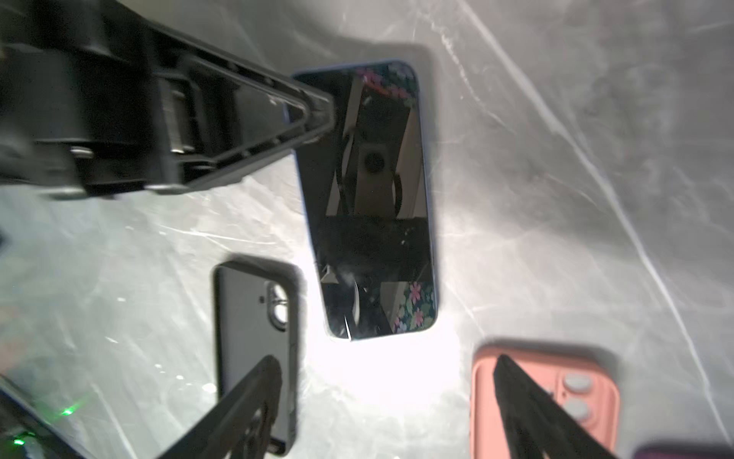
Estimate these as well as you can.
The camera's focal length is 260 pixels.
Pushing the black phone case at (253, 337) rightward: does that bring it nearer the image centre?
yes
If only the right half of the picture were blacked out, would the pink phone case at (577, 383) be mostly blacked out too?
yes
